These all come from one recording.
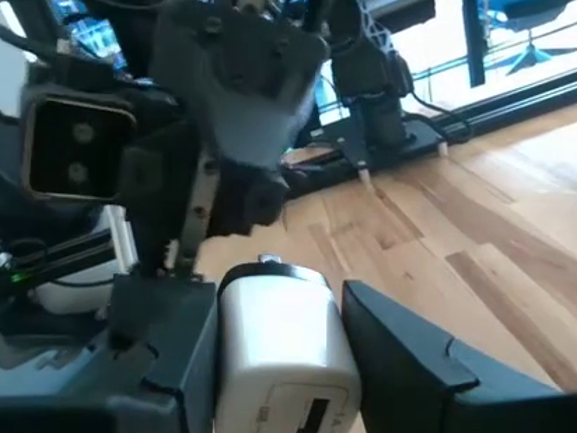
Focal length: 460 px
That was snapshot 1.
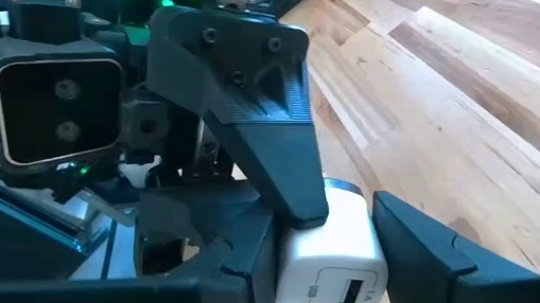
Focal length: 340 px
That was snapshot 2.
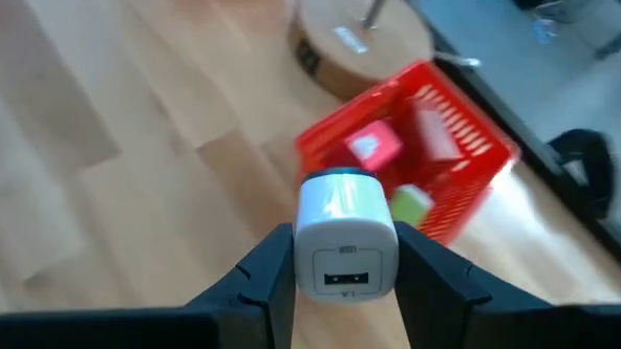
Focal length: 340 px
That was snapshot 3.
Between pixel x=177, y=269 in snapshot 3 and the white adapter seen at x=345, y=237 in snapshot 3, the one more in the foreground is the white adapter seen at x=345, y=237 in snapshot 3.
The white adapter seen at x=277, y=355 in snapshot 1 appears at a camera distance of 8.6 cm.
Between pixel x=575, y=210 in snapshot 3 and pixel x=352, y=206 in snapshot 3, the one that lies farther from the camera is pixel x=575, y=210 in snapshot 3.
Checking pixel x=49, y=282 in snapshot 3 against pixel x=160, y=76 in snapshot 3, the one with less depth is pixel x=49, y=282 in snapshot 3.
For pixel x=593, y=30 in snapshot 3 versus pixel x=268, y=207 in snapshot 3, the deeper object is pixel x=593, y=30 in snapshot 3.
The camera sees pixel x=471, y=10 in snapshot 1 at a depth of 253.7 cm.
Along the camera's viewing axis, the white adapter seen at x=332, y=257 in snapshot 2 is 8.2 cm out.
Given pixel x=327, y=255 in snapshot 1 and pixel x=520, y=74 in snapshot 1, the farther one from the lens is pixel x=520, y=74 in snapshot 1.
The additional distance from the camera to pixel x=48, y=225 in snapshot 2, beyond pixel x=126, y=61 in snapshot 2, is 232.7 cm.
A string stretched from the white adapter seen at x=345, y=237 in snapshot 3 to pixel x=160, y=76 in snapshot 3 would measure 24.2 cm.
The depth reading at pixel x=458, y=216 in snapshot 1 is 48.5 cm.
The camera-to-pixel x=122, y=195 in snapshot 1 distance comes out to 19.2 cm.
